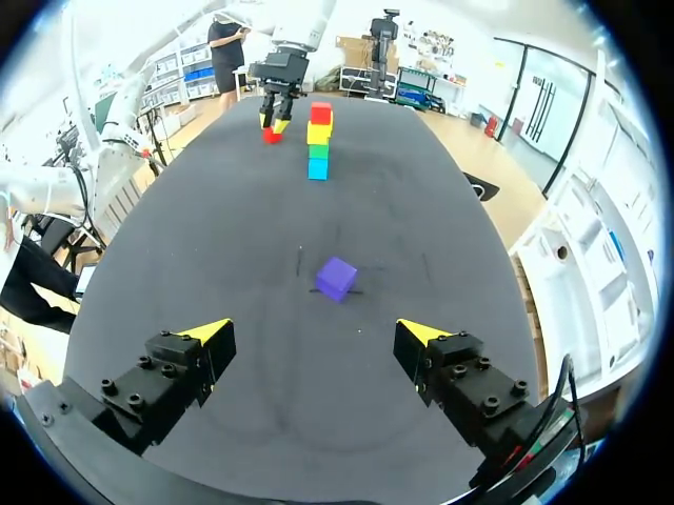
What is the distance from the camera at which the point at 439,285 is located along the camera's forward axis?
243 mm

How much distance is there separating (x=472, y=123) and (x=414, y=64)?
5.230 feet

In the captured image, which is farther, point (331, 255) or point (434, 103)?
point (434, 103)

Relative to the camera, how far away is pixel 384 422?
15.0cm

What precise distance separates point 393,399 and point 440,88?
15.317 feet

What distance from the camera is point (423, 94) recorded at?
291.1 centimetres

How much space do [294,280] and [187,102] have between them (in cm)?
499.4

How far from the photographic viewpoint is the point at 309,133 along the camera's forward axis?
31.1 cm

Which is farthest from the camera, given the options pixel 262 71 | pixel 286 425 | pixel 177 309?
pixel 262 71

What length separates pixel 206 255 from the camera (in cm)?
25.9

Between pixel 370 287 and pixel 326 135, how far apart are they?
23.0 centimetres

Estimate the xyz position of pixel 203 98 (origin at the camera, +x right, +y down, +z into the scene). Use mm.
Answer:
(-2598, -3196, 3502)

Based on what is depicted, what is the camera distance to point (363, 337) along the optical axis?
0.205m

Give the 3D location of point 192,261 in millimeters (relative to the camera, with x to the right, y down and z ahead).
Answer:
(-170, 20, 251)

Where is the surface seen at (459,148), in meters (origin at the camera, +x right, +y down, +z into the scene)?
(1.733, -1.245, 2.269)

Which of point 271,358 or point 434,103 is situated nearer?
point 271,358

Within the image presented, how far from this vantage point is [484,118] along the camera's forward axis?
3.049m

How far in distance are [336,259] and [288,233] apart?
0.091 metres

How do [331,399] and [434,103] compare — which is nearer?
[331,399]

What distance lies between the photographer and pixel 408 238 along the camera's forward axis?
287 millimetres

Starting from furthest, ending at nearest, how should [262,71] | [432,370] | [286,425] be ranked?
[262,71] → [286,425] → [432,370]

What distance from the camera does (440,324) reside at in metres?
0.212

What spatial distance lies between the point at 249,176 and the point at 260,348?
0.290 meters
